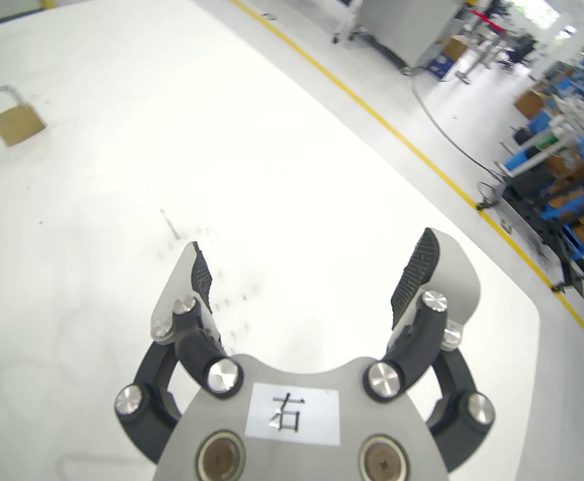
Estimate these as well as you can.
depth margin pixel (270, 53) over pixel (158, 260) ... 150.1 cm.
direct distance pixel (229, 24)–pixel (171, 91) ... 209.2 cm.
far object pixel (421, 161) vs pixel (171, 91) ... Pixel (421, 161).
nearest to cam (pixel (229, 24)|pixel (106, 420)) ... Pixel (106, 420).
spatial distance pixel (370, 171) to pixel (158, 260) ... 33.2 cm.
